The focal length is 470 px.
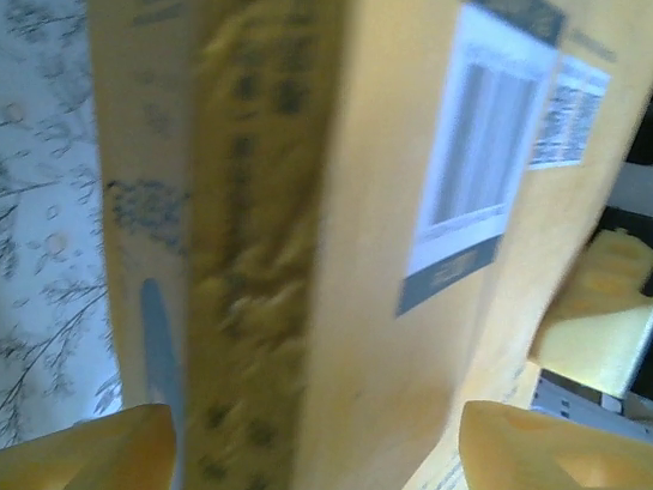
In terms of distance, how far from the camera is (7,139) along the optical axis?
0.177 metres

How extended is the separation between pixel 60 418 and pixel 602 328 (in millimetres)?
216

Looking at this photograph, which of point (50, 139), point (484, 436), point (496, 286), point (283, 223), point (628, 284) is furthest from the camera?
point (50, 139)

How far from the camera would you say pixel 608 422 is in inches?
16.31

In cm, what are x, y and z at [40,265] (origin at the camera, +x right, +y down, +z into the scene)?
(-12.1, 0.9, 19.1)

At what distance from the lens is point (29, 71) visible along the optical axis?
185mm

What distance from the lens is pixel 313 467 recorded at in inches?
2.80

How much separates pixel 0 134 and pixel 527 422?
200 mm

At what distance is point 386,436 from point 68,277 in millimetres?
172

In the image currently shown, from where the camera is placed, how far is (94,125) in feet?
0.699

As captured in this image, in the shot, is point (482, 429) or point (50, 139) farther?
point (50, 139)

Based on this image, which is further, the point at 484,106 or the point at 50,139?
the point at 50,139

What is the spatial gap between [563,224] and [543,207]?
0.082ft

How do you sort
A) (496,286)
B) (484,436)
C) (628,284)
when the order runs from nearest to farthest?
(484,436) → (496,286) → (628,284)

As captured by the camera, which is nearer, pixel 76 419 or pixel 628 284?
pixel 628 284

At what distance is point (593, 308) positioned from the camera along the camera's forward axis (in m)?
0.142

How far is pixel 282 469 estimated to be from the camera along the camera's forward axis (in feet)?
0.223

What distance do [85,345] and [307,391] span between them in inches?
7.31

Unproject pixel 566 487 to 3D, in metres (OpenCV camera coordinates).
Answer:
(0.031, 0.032, 0.061)

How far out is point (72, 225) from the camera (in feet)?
0.670

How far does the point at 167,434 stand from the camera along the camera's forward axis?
8.8cm

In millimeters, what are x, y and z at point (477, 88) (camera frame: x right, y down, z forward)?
(22, -23, 69)
